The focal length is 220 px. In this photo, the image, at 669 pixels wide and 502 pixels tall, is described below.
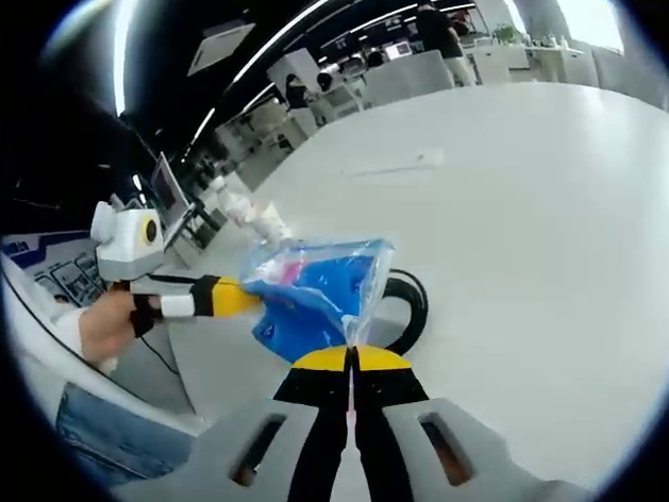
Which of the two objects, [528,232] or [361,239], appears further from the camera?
[361,239]

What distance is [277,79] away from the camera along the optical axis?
3803 millimetres

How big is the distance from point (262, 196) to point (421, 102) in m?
0.677

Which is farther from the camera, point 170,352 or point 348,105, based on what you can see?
point 348,105

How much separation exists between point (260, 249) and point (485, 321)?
40.6cm

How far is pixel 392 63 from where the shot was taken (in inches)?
31.85

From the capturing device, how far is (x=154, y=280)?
17.8 centimetres

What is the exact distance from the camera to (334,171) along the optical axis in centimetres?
55.5

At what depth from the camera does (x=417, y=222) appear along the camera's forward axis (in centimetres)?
28.7

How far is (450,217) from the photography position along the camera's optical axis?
0.260 meters

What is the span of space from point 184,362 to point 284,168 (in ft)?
2.561

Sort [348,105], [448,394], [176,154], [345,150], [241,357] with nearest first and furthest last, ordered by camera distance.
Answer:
[448,394], [241,357], [345,150], [348,105], [176,154]

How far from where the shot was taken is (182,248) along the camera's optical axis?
163.4cm

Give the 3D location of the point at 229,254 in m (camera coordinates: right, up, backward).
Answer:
(-0.289, -0.012, -0.571)

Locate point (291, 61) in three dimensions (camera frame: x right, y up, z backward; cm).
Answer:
(-98.1, 401.6, -345.7)

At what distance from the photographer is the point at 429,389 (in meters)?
0.151

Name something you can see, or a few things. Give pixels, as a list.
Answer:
- coiled black cable (403, 310)

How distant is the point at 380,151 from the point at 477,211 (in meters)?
0.330
